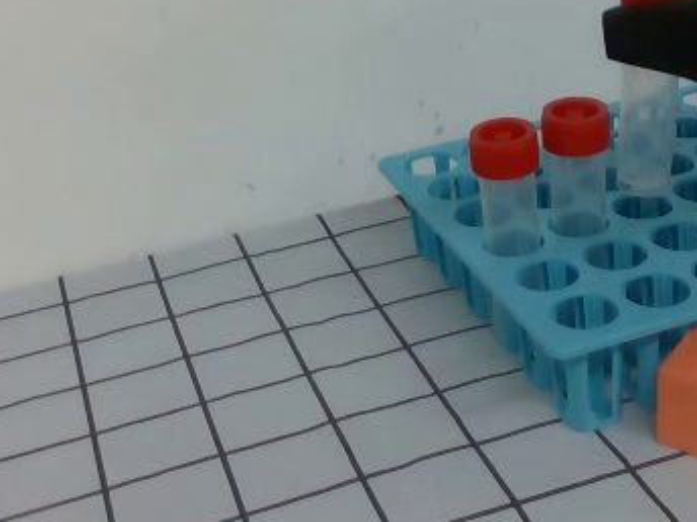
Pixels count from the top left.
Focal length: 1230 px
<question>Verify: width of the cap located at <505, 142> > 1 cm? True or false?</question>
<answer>True</answer>
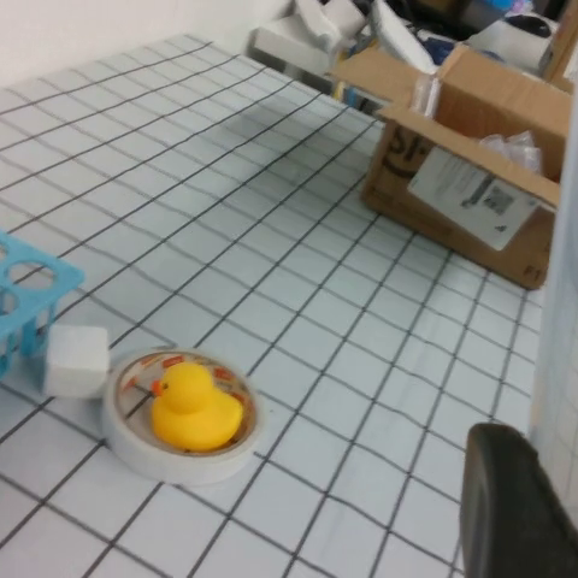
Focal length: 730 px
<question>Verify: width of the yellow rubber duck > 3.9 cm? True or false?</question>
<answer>True</answer>
